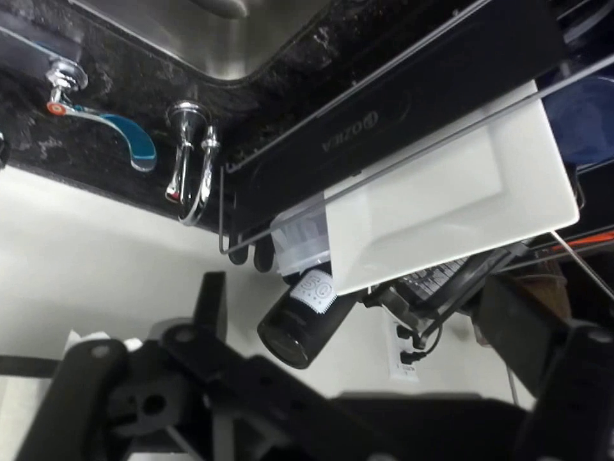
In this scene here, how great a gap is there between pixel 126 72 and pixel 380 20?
10.48 inches

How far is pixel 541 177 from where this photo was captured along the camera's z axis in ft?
0.986

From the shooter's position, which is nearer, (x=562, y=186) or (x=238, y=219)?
(x=562, y=186)

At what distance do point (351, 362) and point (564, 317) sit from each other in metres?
0.342

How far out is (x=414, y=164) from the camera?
0.373m

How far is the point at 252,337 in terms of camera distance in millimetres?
596

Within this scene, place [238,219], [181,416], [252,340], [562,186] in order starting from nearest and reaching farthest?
[181,416] → [562,186] → [238,219] → [252,340]

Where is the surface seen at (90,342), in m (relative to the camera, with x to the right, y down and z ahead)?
(-0.050, 0.026, 0.104)

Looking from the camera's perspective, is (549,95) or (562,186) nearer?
(562,186)

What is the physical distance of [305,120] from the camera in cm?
46.5

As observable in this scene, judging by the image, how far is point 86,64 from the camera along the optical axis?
47.6cm

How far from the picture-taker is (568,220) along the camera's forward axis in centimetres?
28.2

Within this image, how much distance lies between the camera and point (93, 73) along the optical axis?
487mm

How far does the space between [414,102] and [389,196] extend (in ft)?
0.249

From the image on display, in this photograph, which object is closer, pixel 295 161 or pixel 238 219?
pixel 295 161

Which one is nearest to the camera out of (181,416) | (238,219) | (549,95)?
(181,416)

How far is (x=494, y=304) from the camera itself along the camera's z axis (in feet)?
0.518

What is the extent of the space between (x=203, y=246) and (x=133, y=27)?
0.287 metres

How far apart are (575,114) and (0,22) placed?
0.477 m

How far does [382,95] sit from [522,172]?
14.1 centimetres

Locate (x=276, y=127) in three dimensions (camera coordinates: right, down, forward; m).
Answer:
(-0.033, -0.112, 0.507)

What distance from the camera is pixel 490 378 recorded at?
979 mm

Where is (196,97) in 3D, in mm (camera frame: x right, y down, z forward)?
(-126, -152, 527)
